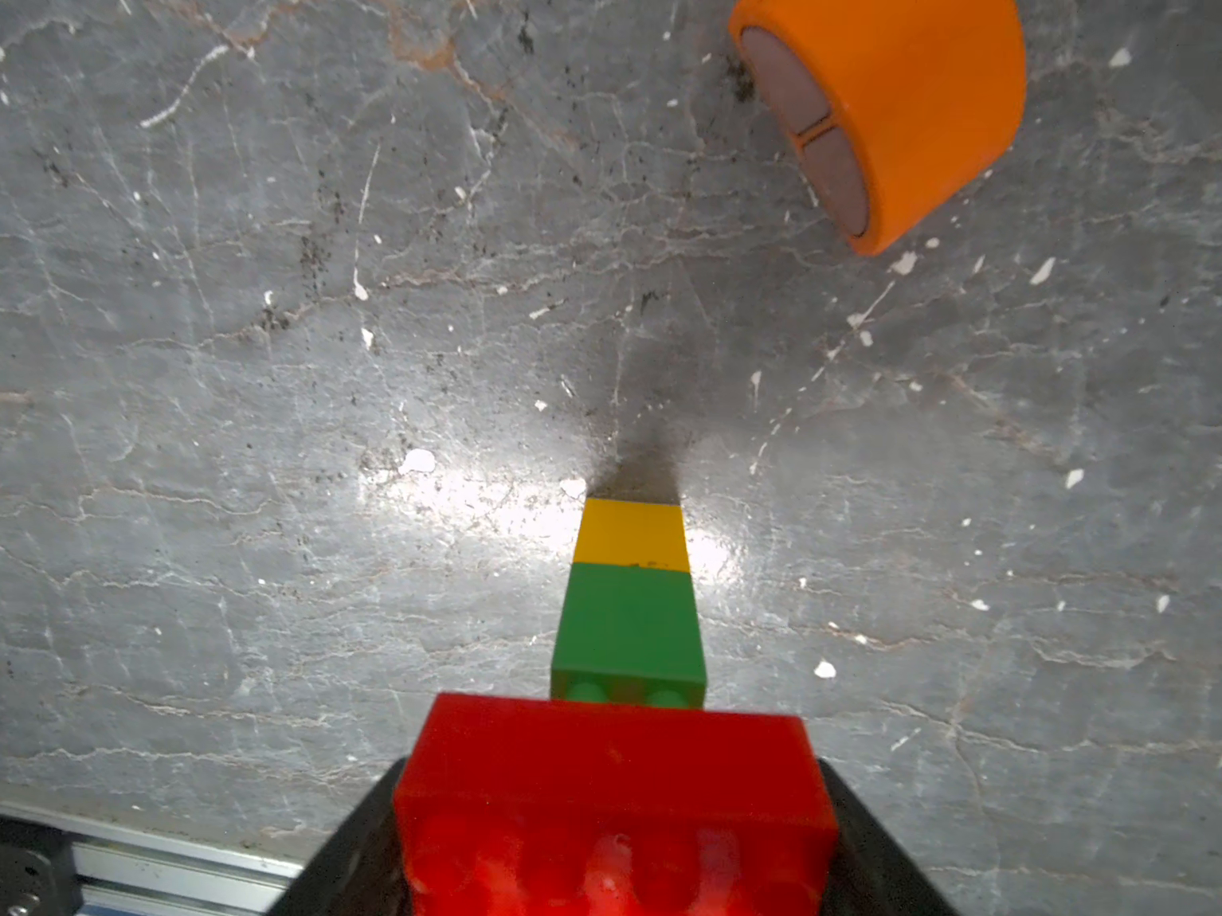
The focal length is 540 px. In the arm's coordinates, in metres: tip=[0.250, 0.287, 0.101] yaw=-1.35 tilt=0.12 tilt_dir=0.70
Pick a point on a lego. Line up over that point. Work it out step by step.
Lego: at (636, 831)
Going straight down, the gripper lands at: (619, 785)
Gap right in the picture ≈ 0.003 m
Gap up in the picture ≈ 0.010 m (as if seen from straight overhead; perspective puts the point's pixel below the landing spot)
Picture right, in the arm's axes = (cos(yaw), sin(yaw)) = (cos(-1.35), sin(-1.35)) = (0.219, -0.976)
Picture up, in the arm's axes = (-sin(yaw), cos(yaw)) = (0.976, 0.219)
Move = gap right × picture right + gap up × picture up = 0.003 × (0.219, -0.976) + 0.010 × (0.976, 0.219) = (0.010, -0.001) m
Goal = tip + move = (0.250, 0.287) + (0.010, -0.001) = (0.260, 0.286) m
Distance to move = √(0.010² + (-0.001)²) = 0.010 m
Lined up to begin with (within 0.02 m)? 0.010 < 0.02, so yes
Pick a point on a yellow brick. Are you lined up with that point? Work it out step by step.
Yellow brick: at (630, 535)
Going straight down, the gripper lands at: (619, 785)
Gap right in the picture ≈ 0.000 m
Gap up in the picture ≈ 0.012 m
Picture right, in the arm's axes = (cos(yaw), sin(yaw)) = (cos(-1.35), sin(-1.35)) = (0.219, -0.976)
Picture up, in the arm's axes = (-sin(yaw), cos(yaw)) = (0.976, 0.219)
Move = gap right × picture right + gap up × picture up = 0.000 × (0.219, -0.976) + 0.012 × (0.976, 0.219) = (0.012, 0.003) m
Goal = tip + move = (0.250, 0.287) + (0.012, 0.003) = (0.262, 0.290) m
Distance to move = √(0.012² + 0.003²) = 0.012 m
Lined up (within 0.02 m)? 0.012 < 0.02, so yes
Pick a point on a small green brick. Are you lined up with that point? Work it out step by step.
Small green brick: at (630, 635)
Going straight down, the gripper lands at: (619, 785)
Gap right in the picture ≈ 0.001 m
Gap up in the picture ≈ 0.009 m
Picture right, in the arm's axes = (cos(yaw), sin(yaw)) = (cos(-1.35), sin(-1.35)) = (0.219, -0.976)
Picture up, in the arm's axes = (-sin(yaw), cos(yaw)) = (0.976, 0.219)
Move = gap right × picture right + gap up × picture up = 0.001 × (0.219, -0.976) + 0.009 × (0.976, 0.219) = (0.009, 0.001) m
Goal = tip + move = (0.250, 0.287) + (0.009, 0.001) = (0.259, 0.288) m
Distance to move = √(0.009² + 0.001²) = 0.009 m
Lined up (within 0.02 m)? 0.009 < 0.02, so yes
